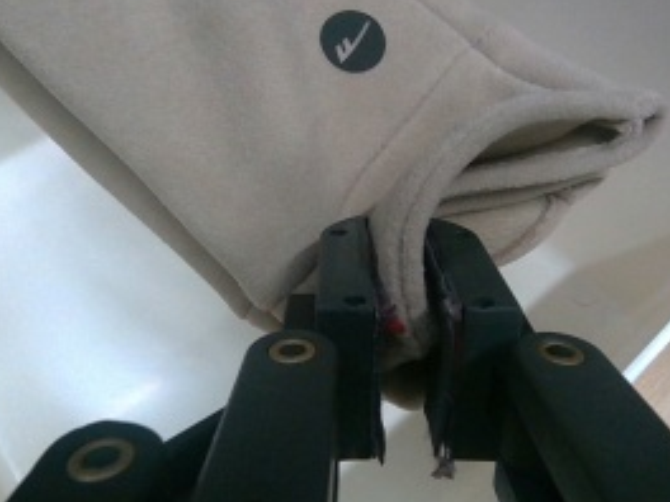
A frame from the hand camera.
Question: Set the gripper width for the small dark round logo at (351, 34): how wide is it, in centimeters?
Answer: Approx. 1.8 centimeters

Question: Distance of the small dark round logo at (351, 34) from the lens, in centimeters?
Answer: Approx. 16.0 centimeters

